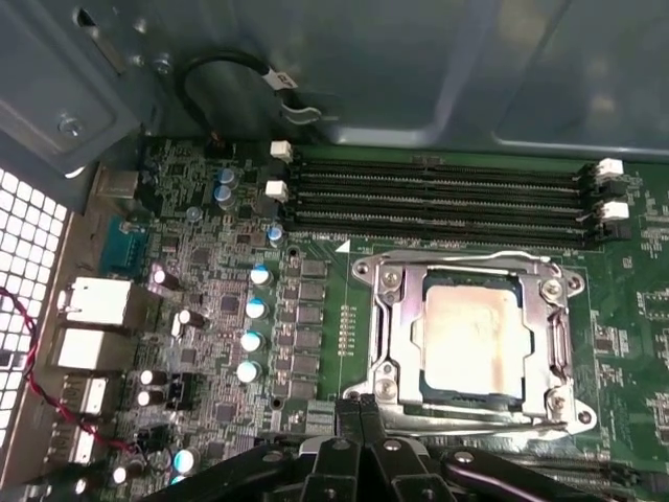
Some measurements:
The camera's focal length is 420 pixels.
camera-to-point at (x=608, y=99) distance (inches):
6.4
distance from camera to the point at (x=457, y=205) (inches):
7.6
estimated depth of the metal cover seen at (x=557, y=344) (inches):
6.7
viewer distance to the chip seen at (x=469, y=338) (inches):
6.7
